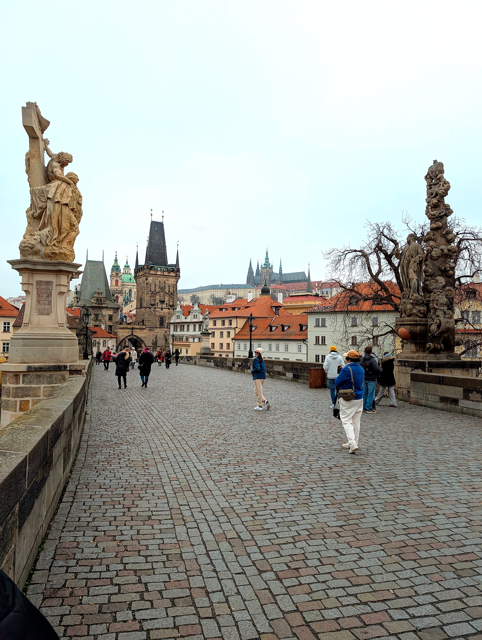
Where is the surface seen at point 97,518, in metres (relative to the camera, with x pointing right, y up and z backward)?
(-1.30, -1.79, -4.29)

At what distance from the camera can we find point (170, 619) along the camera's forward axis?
9.14 feet

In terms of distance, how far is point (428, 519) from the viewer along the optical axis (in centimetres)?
431

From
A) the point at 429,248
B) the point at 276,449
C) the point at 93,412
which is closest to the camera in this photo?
the point at 276,449

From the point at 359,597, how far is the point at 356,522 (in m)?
1.24

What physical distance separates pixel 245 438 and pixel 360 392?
2.03m

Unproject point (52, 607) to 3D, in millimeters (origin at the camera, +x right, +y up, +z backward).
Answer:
(-1133, -1727, -2854)

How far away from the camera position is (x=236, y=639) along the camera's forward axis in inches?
104

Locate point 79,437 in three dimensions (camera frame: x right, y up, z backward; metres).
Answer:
(-2.55, -1.86, -7.49)

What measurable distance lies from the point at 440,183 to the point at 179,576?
12.7 m

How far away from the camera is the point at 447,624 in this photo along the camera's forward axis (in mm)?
2756

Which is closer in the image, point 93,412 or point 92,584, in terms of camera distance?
point 92,584

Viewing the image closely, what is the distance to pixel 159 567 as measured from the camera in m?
3.40

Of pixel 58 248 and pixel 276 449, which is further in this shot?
pixel 58 248

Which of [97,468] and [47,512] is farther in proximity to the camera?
[97,468]

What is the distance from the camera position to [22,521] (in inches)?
114

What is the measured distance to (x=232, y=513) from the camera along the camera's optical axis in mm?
4449

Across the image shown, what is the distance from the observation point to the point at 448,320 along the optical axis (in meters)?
12.3

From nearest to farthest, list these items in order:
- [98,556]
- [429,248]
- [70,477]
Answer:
[98,556] < [70,477] < [429,248]

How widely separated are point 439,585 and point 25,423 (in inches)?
137

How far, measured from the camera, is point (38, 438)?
3.50 meters

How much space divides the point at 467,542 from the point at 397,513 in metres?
0.70

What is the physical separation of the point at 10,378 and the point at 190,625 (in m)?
6.85
